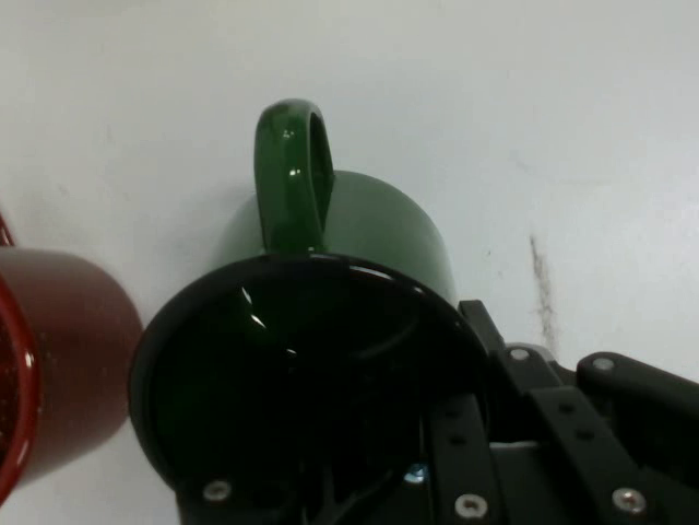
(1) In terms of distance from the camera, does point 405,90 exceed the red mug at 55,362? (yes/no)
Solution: Yes
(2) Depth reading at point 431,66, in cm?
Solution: 26.4
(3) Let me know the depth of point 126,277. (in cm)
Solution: 27.4
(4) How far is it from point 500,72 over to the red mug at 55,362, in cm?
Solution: 19.0
